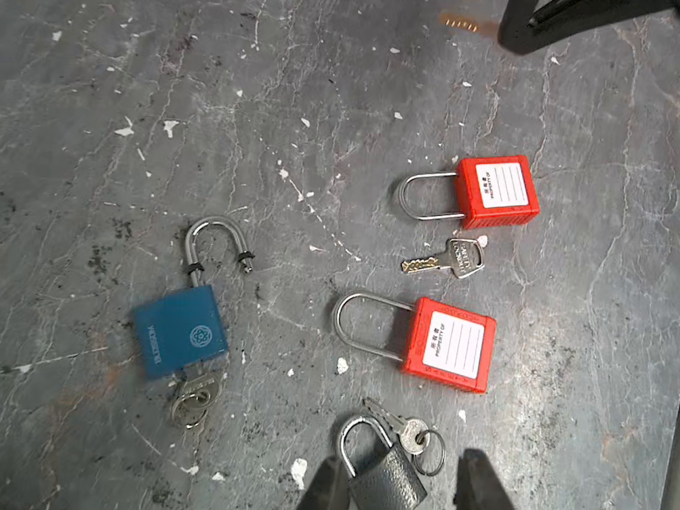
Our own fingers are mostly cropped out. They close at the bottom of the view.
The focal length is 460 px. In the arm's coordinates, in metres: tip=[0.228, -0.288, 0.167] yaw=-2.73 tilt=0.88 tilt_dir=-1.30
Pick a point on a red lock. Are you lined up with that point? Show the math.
Red lock: pixel (451, 336)
Going straight down, the gripper lands at: (348, 456)
Error right in the image ≈ 0.052 m
Error up in the image ≈ 0.055 m
Image right, in the arm's axes = (cos(yaw), sin(yaw)) = (cos(-2.73), sin(-2.73)) = (-0.916, -0.400)
Image up, in the arm's axes = (-sin(yaw), cos(yaw)) = (0.400, -0.916)
Move = error right * image right + error up * image up = 0.052 * (-0.916, -0.400) + 0.055 * (0.400, -0.916) = (-0.026, -0.071) m
Target = tip + move = (0.228, -0.288) + (-0.026, -0.071) = (0.202, -0.359) m
Length of the move = sqrt((-0.026)^2 + (-0.071)^2) = 0.076 m
Lined up (within 0.02 m)? 0.076 >= 0.02, so no
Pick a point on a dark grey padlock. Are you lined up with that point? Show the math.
Dark grey padlock: pixel (388, 491)
Going straight down, the gripper lands at: (348, 456)
Error right in the image ≈ 0.019 m
Error up in the image ≈ -0.015 m
Image right, in the arm's axes = (cos(yaw), sin(yaw)) = (cos(-2.73), sin(-2.73)) = (-0.916, -0.400)
Image up, in the arm's axes = (-sin(yaw), cos(yaw)) = (0.400, -0.916)
Move = error right * image right + error up * image up = 0.019 * (-0.916, -0.400) + (-0.015) * (0.400, -0.916) = (-0.023, 0.006) m
Target = tip + move = (0.228, -0.288) + (-0.023, 0.006) = (0.205, -0.282) m
Length of the move = sqrt((-0.023)^2 + 0.006^2) = 0.024 m
Lined up (within 0.02 m)? 0.024 >= 0.02, so no
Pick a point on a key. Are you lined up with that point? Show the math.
Key: pixel (460, 259)
Going straight down, the gripper lands at: (348, 456)
Error right in the image ≈ 0.065 m
Error up in the image ≈ 0.101 m
Image right, in the arm's axes = (cos(yaw), sin(yaw)) = (cos(-2.73), sin(-2.73)) = (-0.916, -0.400)
Image up, in the arm's axes = (-sin(yaw), cos(yaw)) = (0.400, -0.916)
Move = error right * image right + error up * image up = 0.065 * (-0.916, -0.400) + 0.101 * (0.400, -0.916) = (-0.019, -0.119) m
Target = tip + move = (0.228, -0.288) + (-0.019, -0.119) = (0.209, -0.407) m
Length of the move = sqrt((-0.019)^2 + (-0.119)^2) = 0.121 m
Lined up (within 0.02 m)? 0.121 >= 0.02, so no
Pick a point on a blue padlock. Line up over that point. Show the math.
Blue padlock: pixel (180, 324)
Going straight down, the gripper lands at: (348, 456)
Error right in the image ≈ -0.087 m
Error up in the image ≈ 0.059 m
Image right, in the arm's axes = (cos(yaw), sin(yaw)) = (cos(-2.73), sin(-2.73)) = (-0.916, -0.400)
Image up, in the arm's axes = (-sin(yaw), cos(yaw)) = (0.400, -0.916)
Move = error right * image right + error up * image up = -0.087 * (-0.916, -0.400) + 0.059 * (0.400, -0.916) = (0.103, -0.019) m
Target = tip + move = (0.228, -0.288) + (0.103, -0.019) = (0.331, -0.307) m
Length of the move = sqrt(0.103^2 + (-0.019)^2) = 0.105 m
Already lined up (within 0.02 m)? 0.105 >= 0.02, so no
